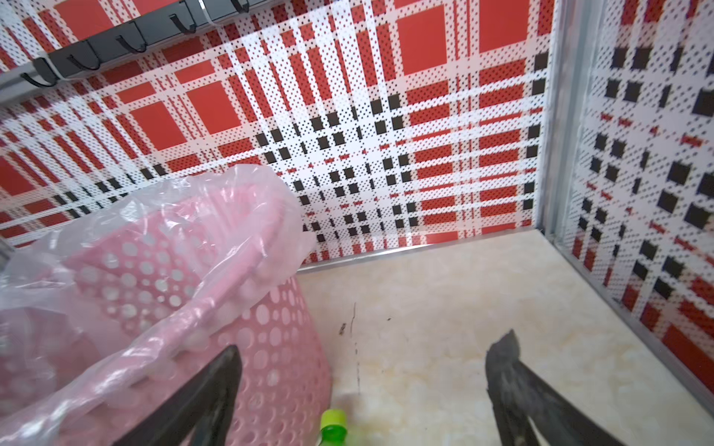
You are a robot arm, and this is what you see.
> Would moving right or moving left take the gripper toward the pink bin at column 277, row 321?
left
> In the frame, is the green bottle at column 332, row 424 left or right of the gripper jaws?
left
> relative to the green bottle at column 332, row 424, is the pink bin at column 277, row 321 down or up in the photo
up
